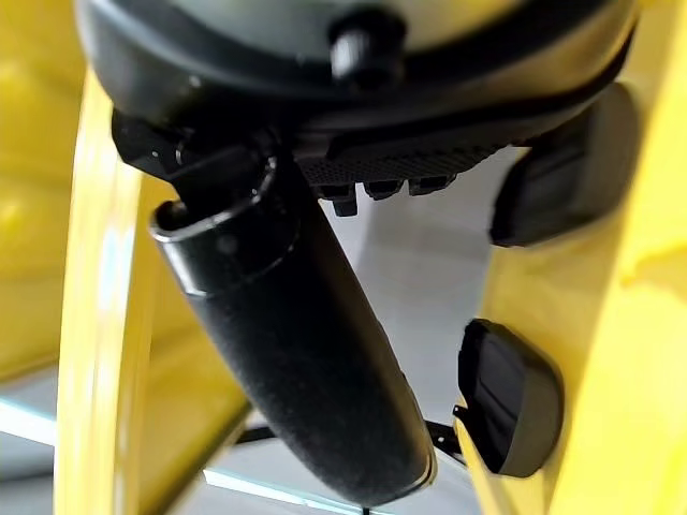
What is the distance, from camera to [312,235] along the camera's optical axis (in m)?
0.063

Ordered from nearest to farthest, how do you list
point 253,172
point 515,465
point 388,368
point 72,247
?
point 253,172 < point 388,368 < point 72,247 < point 515,465

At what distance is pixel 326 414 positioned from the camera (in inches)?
2.78

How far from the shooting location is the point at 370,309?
77 mm

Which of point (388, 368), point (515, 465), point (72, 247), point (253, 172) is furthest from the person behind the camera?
point (515, 465)

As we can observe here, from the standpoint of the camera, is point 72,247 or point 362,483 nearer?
point 362,483

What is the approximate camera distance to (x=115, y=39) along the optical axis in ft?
0.155

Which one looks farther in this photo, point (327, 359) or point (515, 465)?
point (515, 465)

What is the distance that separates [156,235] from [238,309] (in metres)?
0.020

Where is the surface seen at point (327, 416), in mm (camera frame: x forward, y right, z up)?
(71, -3, -34)

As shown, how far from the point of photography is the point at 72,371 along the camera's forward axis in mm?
254

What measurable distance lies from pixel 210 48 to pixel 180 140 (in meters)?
0.016

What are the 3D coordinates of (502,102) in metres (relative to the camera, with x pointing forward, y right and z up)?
(0.059, 0.029, 0.029)

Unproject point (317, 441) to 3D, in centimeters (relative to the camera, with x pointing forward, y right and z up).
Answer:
(7.4, -0.5, -4.1)

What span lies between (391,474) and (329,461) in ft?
0.055

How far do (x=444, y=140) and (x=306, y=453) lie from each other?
77 millimetres

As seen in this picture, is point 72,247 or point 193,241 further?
point 72,247

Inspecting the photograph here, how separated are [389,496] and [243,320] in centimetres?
6.4

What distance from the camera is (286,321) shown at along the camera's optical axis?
61 mm

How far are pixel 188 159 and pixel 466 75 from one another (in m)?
0.049

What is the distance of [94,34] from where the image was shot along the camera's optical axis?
0.048m

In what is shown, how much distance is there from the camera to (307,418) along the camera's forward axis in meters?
0.071

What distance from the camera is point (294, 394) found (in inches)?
2.67
